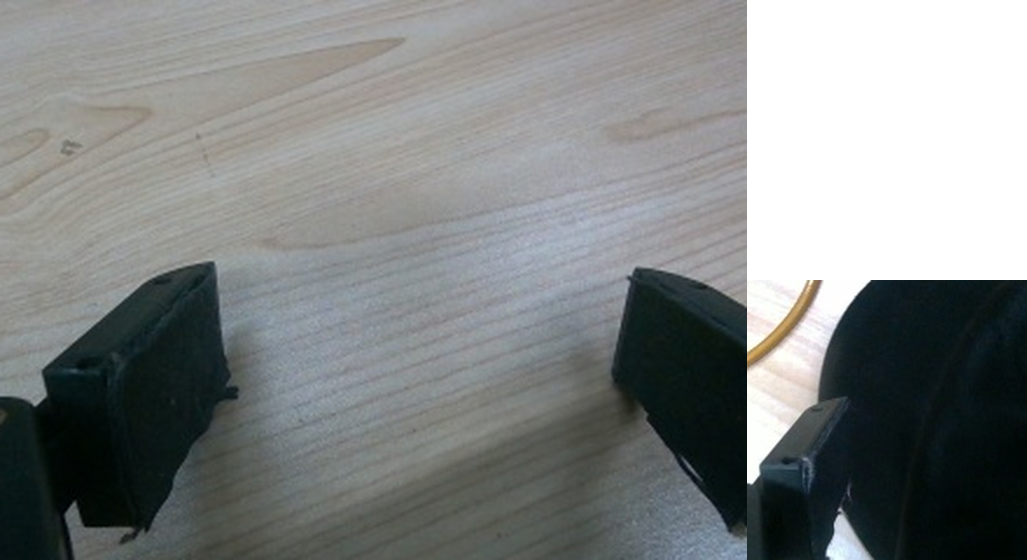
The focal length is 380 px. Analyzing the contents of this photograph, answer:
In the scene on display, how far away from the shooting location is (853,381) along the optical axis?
0.534 ft

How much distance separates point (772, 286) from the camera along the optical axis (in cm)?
18.7

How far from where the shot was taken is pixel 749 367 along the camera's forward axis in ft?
0.594

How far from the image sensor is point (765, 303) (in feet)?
0.610

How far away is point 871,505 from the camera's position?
0.157 meters

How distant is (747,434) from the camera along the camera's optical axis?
17.6cm

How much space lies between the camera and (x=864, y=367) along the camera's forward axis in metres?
0.163

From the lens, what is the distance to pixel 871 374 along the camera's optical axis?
0.530 ft

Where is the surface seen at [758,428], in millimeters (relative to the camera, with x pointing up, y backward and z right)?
(-4, -176, -58)

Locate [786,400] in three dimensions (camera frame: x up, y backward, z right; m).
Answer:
(0.009, -0.178, -0.046)

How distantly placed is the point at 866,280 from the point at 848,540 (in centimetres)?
12.4

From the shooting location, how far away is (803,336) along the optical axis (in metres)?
0.184

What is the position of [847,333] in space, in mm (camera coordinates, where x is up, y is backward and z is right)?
(38, -167, -17)
